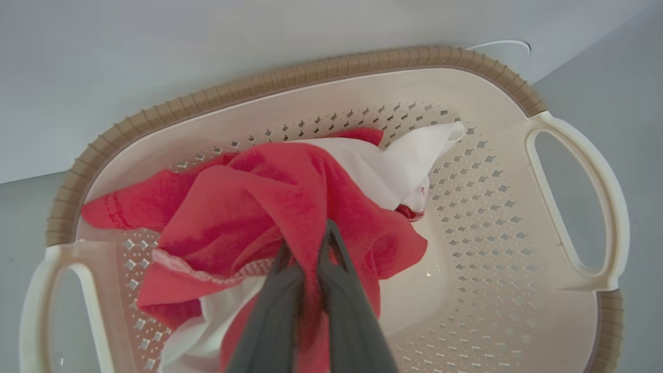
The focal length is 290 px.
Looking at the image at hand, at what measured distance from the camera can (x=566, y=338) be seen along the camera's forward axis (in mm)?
178

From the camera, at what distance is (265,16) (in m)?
0.120

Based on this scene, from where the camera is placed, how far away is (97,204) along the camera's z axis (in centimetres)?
14.6

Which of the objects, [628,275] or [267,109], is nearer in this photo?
[267,109]

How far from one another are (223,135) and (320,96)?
0.207 feet

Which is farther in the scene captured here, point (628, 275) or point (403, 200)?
point (628, 275)

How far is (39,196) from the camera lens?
252 millimetres

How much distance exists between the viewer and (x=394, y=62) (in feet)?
0.576

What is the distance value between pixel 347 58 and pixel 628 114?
16.53 inches

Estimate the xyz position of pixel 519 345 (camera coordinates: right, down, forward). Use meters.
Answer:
(0.126, 0.107, 0.198)

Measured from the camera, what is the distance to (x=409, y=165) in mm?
193

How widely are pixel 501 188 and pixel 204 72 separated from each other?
0.697 feet

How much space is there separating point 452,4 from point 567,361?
212mm

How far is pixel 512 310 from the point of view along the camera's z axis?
0.215 meters

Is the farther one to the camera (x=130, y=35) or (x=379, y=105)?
(x=379, y=105)

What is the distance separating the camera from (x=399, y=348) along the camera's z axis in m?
0.251

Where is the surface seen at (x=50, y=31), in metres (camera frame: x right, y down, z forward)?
(-0.104, -0.057, 0.097)
